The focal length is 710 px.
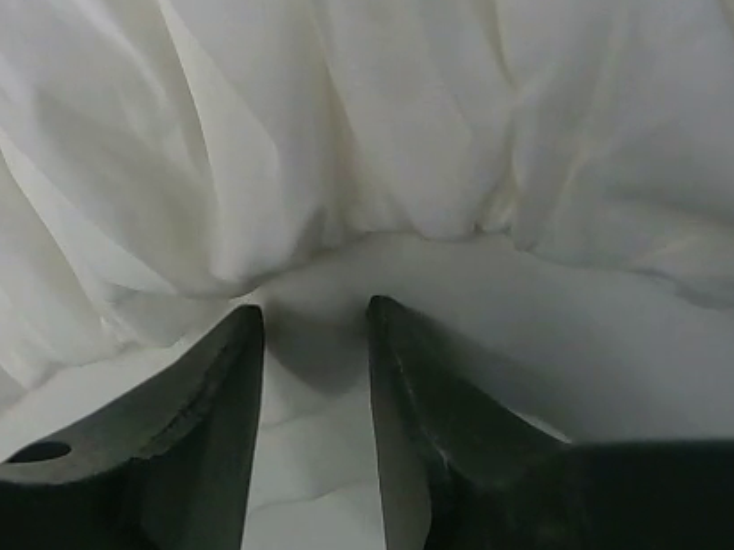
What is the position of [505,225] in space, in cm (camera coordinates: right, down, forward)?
(2.7, -1.0, 13.9)

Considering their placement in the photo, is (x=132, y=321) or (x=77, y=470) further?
(x=132, y=321)

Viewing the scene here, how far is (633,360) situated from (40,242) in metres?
0.136

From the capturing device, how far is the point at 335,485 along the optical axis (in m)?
0.169

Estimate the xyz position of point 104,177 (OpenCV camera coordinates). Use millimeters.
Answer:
(-57, -21, 149)

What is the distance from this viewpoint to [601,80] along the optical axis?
0.122 meters

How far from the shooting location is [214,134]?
139 millimetres

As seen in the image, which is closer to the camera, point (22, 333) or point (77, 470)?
point (77, 470)

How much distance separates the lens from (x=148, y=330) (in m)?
0.159

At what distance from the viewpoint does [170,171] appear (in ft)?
0.493

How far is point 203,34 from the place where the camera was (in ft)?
0.434

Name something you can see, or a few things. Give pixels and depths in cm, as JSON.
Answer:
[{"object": "skirt", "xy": [478, 9], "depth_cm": 12.2}]

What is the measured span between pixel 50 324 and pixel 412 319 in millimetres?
90

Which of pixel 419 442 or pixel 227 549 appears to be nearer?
pixel 419 442

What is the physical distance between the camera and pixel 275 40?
13.1cm

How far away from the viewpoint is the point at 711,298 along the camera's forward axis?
13.5 cm

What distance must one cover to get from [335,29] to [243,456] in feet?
0.253

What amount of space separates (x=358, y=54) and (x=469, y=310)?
2.20 inches
